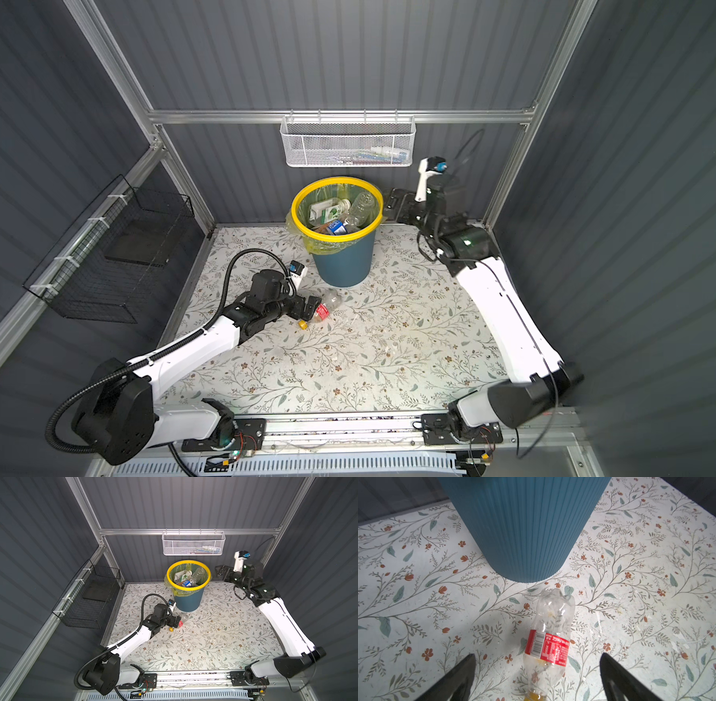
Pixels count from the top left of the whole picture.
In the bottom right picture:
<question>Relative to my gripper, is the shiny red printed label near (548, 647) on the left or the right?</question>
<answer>right</answer>
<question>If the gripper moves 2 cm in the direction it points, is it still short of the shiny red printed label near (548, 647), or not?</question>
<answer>yes</answer>
